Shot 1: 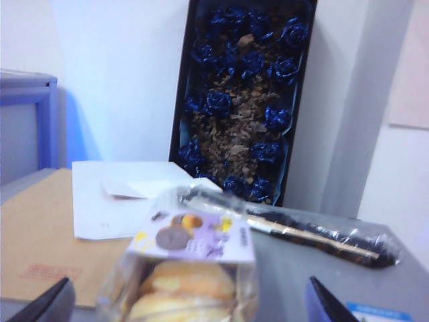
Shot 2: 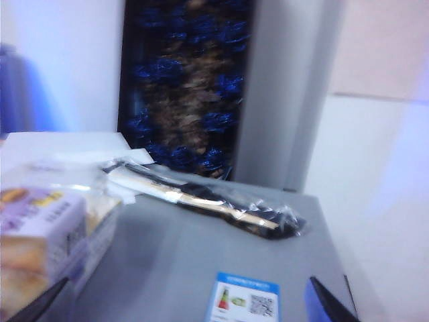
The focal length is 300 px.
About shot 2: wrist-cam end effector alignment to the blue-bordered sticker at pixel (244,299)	26 mm to the right, 106 mm down
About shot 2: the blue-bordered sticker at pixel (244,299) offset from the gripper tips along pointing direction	65 mm
